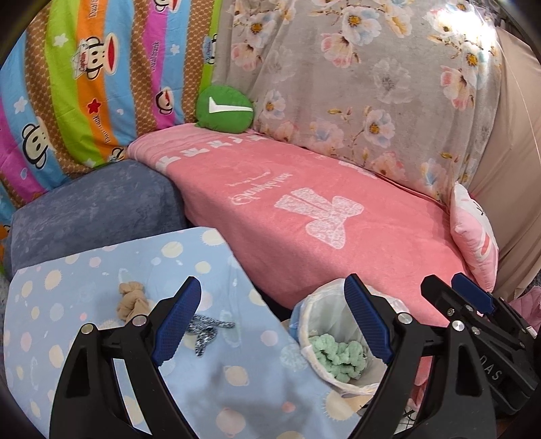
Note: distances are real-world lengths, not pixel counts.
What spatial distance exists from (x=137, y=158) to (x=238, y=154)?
1.550ft

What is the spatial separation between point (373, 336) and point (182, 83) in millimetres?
1199

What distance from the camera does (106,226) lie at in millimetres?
492

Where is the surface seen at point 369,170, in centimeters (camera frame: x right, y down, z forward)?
(49.2, -24.4, 94.4)

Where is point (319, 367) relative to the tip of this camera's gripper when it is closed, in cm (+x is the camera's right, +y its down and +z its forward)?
(7.4, 19.4, 12.3)

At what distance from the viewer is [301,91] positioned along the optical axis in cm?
89.1

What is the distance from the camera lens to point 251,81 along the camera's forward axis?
102.0 cm

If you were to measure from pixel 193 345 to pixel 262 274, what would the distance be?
311 millimetres

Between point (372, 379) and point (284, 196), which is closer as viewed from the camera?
point (372, 379)

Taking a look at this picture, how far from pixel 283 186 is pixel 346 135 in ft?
1.640

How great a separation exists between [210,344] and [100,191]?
0.671 metres

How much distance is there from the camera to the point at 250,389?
0.742 feet

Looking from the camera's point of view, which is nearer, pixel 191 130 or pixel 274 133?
pixel 191 130

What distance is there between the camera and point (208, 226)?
2.088ft

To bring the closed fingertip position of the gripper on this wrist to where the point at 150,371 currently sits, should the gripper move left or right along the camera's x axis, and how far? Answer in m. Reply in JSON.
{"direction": "left", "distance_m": 0.040}

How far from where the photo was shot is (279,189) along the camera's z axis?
637 mm

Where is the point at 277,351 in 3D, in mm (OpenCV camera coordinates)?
(11, 214, 286)

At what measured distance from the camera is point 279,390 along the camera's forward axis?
230mm

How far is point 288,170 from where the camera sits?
77.2 cm

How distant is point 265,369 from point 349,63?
1.088 m

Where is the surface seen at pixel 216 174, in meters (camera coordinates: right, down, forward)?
(-0.178, -0.147, 0.649)

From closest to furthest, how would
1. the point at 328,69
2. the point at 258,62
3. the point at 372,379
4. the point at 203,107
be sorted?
the point at 372,379 < the point at 328,69 < the point at 258,62 < the point at 203,107

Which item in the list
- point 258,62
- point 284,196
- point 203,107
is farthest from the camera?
point 203,107

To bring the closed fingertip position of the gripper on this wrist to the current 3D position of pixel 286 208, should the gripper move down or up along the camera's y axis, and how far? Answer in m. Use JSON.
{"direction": "up", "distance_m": 0.063}

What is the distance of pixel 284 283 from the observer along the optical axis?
0.525m

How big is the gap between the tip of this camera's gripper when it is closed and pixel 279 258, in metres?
0.382

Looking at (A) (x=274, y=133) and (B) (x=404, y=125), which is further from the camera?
(A) (x=274, y=133)
